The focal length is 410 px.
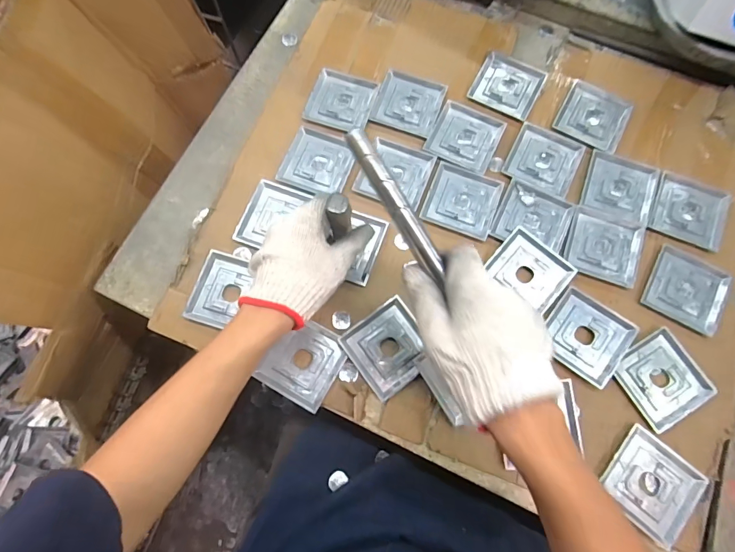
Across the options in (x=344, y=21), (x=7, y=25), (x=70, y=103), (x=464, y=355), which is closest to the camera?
(x=464, y=355)

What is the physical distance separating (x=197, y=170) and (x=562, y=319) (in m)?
0.51

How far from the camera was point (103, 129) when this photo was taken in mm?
606

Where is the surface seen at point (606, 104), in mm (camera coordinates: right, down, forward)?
(345, -247, 588)

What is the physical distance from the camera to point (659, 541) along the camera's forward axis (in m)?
0.42

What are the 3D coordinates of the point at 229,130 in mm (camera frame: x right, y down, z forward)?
(-195, -206, 578)

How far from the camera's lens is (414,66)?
1.990 feet

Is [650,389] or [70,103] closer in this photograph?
[650,389]

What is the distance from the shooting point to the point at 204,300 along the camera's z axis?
1.646 feet

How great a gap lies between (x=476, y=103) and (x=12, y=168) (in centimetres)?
60.2

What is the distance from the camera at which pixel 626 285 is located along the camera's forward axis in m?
0.51

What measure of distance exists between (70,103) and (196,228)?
0.25 metres

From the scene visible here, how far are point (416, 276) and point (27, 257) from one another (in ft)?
1.73

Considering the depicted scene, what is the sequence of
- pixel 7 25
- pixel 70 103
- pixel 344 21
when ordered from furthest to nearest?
pixel 344 21, pixel 70 103, pixel 7 25

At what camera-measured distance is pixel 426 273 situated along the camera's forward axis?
332mm

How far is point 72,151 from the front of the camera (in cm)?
55.0

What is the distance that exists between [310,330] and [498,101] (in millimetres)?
422

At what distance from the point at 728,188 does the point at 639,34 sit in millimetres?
259

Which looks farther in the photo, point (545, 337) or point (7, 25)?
point (7, 25)

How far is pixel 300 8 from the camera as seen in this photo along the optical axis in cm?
63.4

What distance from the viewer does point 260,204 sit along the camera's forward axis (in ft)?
1.76

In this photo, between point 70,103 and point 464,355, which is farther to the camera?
point 70,103

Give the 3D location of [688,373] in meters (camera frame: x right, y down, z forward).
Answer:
(0.377, 0.115, 0.479)
